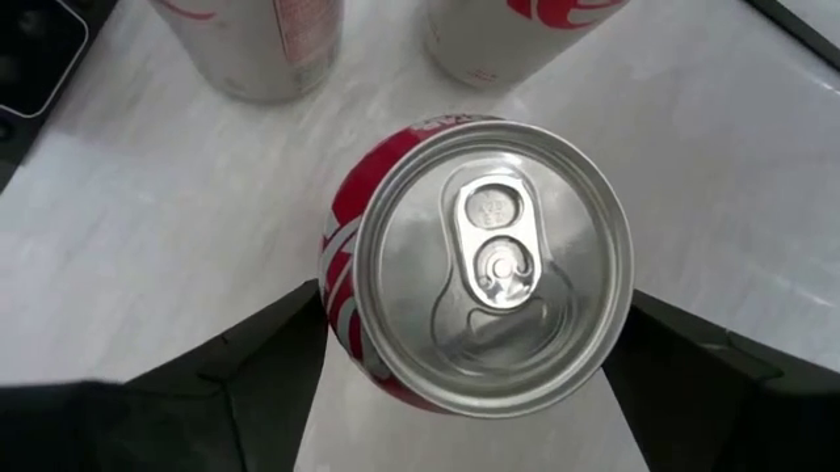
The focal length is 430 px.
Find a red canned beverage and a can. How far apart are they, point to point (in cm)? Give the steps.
Red canned beverage: at (494, 38), depth ≈ 16.1 cm
Can: at (477, 268), depth ≈ 7.9 cm
Gap in the image plane ≈ 8.2 cm
Depth gap = 16.1 - 7.9 = 8.2 cm
Distance = √(gap in the image plane² + depth gap²) = √(8.2² + 8.2²) = 11.6 cm
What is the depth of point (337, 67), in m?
0.199
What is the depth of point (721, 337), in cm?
7.4
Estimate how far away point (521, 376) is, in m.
0.080
